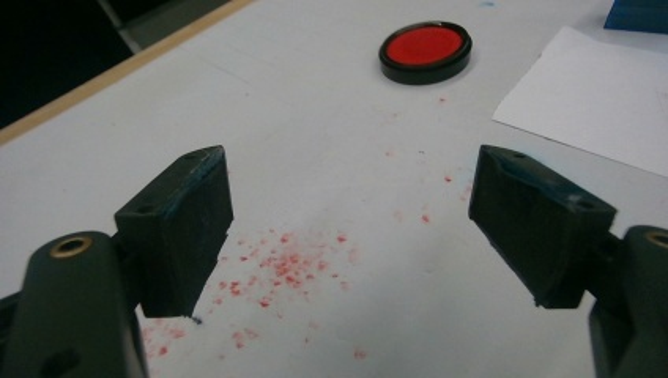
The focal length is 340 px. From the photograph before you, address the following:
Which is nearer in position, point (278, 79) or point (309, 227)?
point (309, 227)

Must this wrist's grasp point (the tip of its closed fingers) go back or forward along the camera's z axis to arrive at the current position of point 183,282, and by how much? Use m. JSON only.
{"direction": "back", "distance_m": 0.030}

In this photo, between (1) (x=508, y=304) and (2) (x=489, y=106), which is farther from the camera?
(2) (x=489, y=106)

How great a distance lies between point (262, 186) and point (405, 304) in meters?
0.116

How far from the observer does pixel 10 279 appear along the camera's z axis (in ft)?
0.708

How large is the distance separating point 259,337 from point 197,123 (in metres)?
0.193

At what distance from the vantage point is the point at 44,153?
0.306m

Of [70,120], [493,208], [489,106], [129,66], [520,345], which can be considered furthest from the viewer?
[129,66]

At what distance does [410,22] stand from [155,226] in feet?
1.020

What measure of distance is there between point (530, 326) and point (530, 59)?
0.193 metres

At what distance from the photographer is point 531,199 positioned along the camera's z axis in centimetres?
8.2

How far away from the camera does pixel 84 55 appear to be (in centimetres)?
139.5

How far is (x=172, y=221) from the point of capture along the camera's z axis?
0.073 metres

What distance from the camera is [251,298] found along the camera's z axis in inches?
6.79

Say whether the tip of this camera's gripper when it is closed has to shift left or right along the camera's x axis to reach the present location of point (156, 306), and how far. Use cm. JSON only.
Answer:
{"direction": "left", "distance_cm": 4.5}

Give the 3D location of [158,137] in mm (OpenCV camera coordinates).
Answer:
(-146, -43, 283)

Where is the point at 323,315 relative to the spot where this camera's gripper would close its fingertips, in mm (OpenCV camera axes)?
(-10, 64, 52)

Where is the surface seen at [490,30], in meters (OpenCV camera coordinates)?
(0.128, -0.130, 0.278)

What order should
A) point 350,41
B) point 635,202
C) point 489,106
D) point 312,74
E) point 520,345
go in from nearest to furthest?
point 520,345
point 635,202
point 489,106
point 312,74
point 350,41

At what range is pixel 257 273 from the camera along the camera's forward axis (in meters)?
0.181

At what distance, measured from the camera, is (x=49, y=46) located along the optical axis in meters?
1.324

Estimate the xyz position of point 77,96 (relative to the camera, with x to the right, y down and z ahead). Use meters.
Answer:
(-0.309, -0.112, 0.408)

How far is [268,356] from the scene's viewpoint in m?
0.153

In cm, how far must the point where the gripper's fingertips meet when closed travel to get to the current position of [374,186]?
9.6

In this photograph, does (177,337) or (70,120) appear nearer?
(177,337)

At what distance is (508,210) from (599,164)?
128mm

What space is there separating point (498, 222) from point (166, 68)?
1.237 ft
